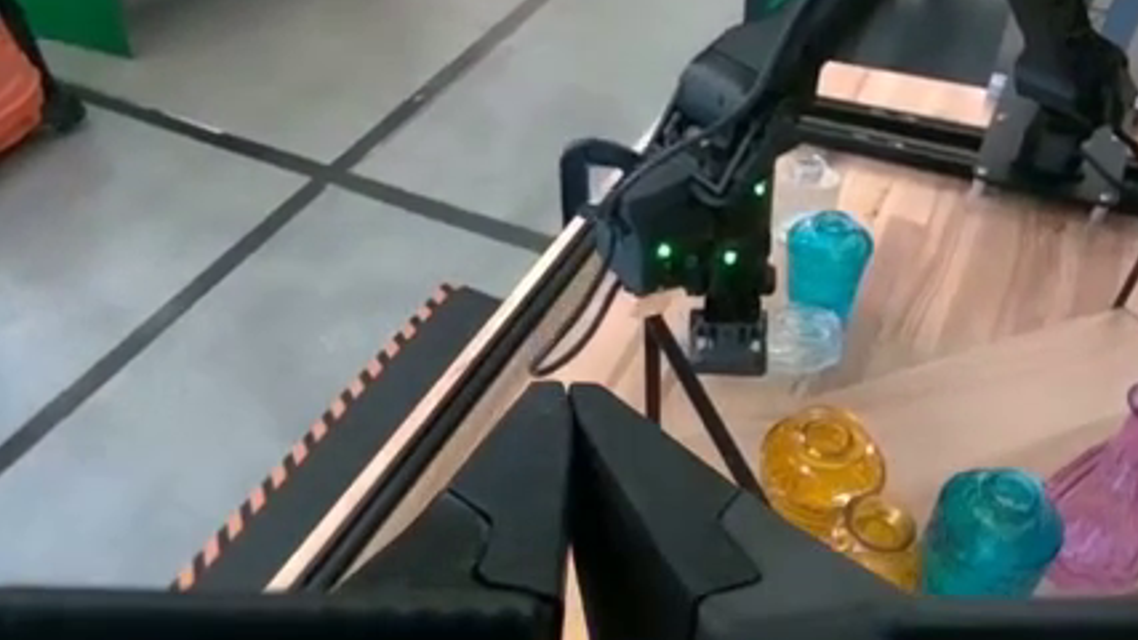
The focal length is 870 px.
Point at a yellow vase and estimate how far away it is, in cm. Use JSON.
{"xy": [824, 468], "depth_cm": 50.2}
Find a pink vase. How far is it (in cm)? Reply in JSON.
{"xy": [1110, 486], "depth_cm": 48.5}
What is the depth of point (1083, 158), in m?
0.83
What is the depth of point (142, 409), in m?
1.95
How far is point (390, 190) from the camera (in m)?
2.48
